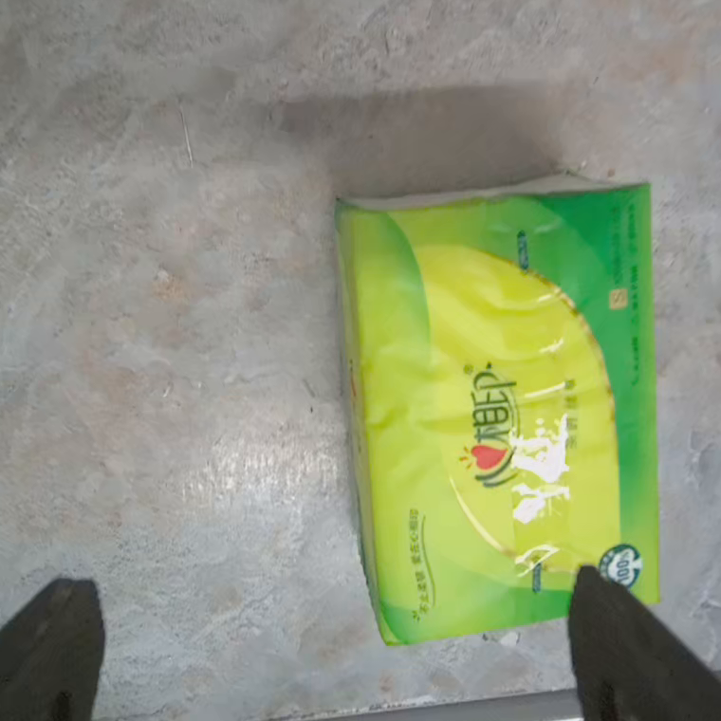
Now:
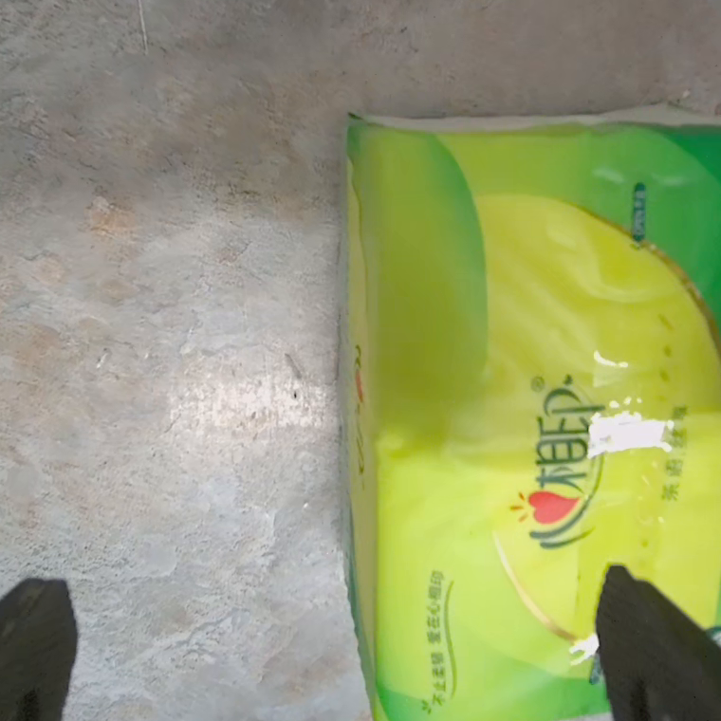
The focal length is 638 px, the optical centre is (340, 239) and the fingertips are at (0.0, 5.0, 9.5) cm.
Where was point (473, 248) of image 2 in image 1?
[416, 283]
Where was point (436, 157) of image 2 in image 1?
[387, 226]
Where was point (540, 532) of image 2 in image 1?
[482, 476]
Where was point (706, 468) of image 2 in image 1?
[595, 423]
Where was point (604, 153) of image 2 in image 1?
[496, 214]
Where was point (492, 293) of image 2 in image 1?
[432, 312]
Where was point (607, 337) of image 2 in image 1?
[510, 334]
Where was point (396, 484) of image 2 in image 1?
[379, 449]
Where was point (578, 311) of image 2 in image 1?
[489, 319]
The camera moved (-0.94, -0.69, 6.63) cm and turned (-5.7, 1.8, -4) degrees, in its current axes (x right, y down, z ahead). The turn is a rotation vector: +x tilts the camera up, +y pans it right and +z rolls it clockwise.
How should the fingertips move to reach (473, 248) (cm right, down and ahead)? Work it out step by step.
In image 1: (416, 283)
Lens distortion: small
Corrected for the turn = (416, 283) rotated by (5.7, -1.8, 4) degrees = (395, 224)
Shift in x = 395 - 473 = -78 px
Pixels from centre = 395 - 340 = 55 px
Depth = (focal length * move right - pixels from centre * move ahead) / shift = (638 * (-0.94) - 55 * 6.63) / (-78) = (-599.72 - 364.65) / (-78) = -964.37 / (-78) = 12.4 cm
Right of the camera = (x - centre x) * depth / focal length = (473 - 340) * 12.4 / 638 = 2.6 cm
Down from the camera = (y - centre y) * depth / focal length = (248 - 239) * 12.4 / 638 = 0.2 cm
From the fingertips = (right, down, depth) - fingertips = (2.6, 0.2, 12.4) - (0.0, 5.0, 9.5) = (2.6, -4.8, 2.9) cm
Between the fingers? no
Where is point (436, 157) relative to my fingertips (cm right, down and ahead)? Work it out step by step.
In image 1: (387, 226)
Lens distortion: small
Corrected for the turn = (387, 226) rotated by (5.7, -1.8, 4) degrees = (370, 165)
Shift in x = 370 - 436 = -66 px
Pixels from centre = 370 - 340 = 30 px
Depth = (focal length * move right - pixels from centre * move ahead) / shift = (638 * (-0.94) - 30 * 6.63) / (-66) = (-599.72 - 198.9) / (-66) = -798.62 / (-66) = 12.1 cm
Right of the camera = (x - centre x) * depth / focal length = (436 - 340) * 12.1 / 638 = 1.8 cm
Down from the camera = (y - centre y) * depth / focal length = (157 - 239) * 12.1 / 638 = -1.6 cm
From the fingertips = (right, down, depth) - fingertips = (1.8, -1.6, 12.1) - (0.0, 5.0, 9.5) = (1.8, -6.6, 2.6) cm
Between the fingers? no
